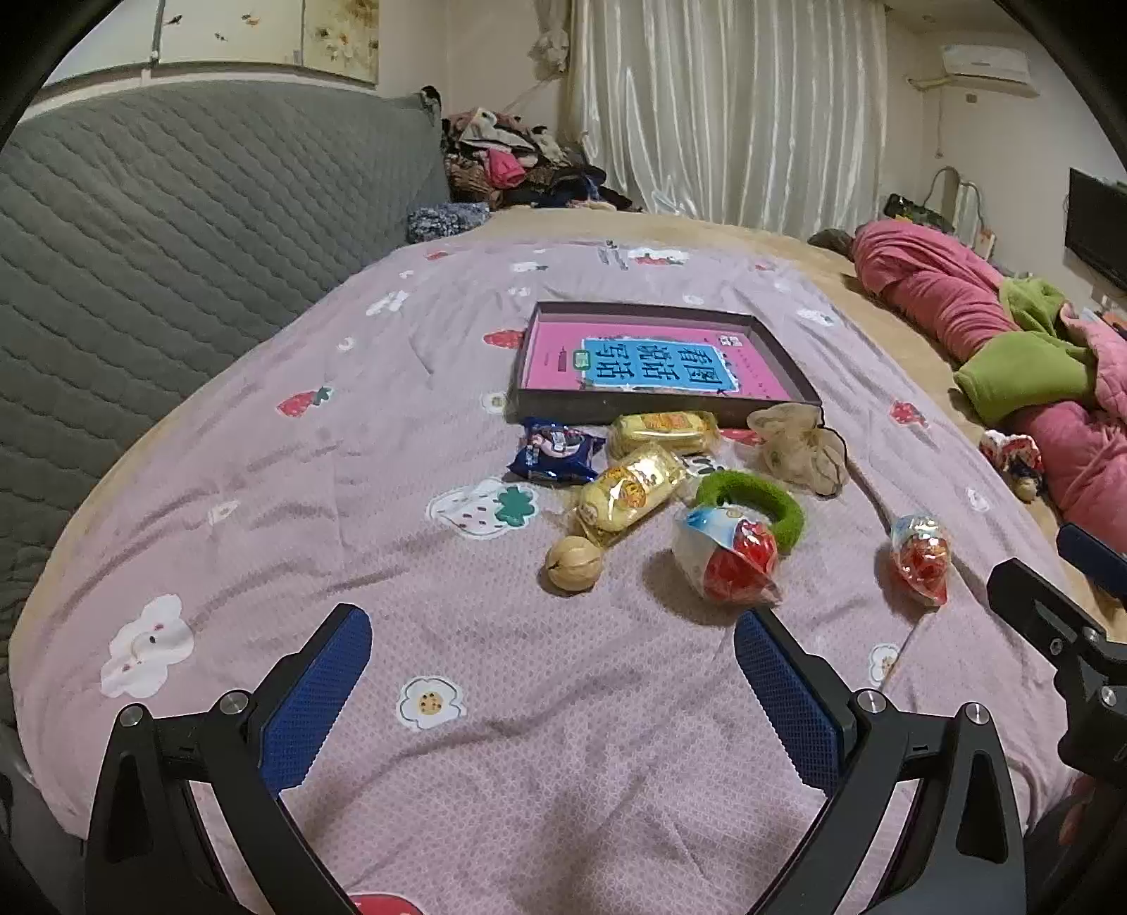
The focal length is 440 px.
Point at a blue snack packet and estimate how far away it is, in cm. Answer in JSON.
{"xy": [557, 452], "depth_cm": 32.2}
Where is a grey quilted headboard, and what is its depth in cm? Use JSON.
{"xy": [225, 239], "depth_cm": 47.7}
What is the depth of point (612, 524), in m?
0.276
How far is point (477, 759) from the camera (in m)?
0.174
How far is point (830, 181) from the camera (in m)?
1.967
